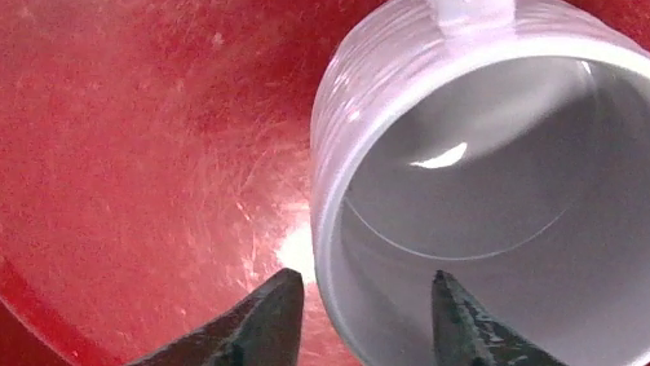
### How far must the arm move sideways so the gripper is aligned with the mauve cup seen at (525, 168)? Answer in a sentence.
I'd say 2.0 inches to the right.

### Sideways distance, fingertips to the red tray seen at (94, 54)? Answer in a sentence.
I'd say 3.5 inches to the left.

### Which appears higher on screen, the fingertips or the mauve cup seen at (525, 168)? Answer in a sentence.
The mauve cup seen at (525, 168) is higher in the shot.

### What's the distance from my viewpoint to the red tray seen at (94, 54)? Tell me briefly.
Roughly 7.1 inches from the viewpoint.

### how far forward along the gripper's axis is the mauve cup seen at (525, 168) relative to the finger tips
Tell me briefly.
1.9 inches from the fingertips.

